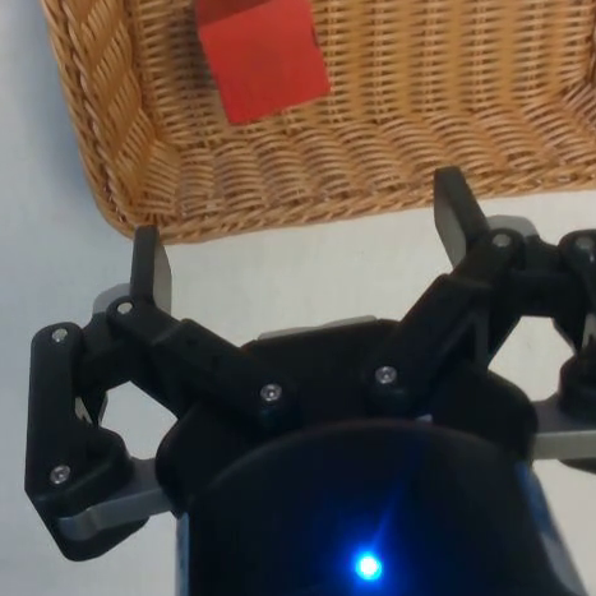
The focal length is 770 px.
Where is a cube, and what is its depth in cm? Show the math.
Position in the image: (260, 54)
Edge pixels: (209, 65), (315, 39)
Size in the image = √((315 - 209)² + (65 - 39)²) = 109 px
Real size ≈ 4.8 cm
Depth = focal length · real size / size in the image = 770 · 4.8 / 109 = 33.9 cm
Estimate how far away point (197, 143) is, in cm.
43.3
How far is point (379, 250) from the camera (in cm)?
50.0
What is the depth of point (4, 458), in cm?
59.9
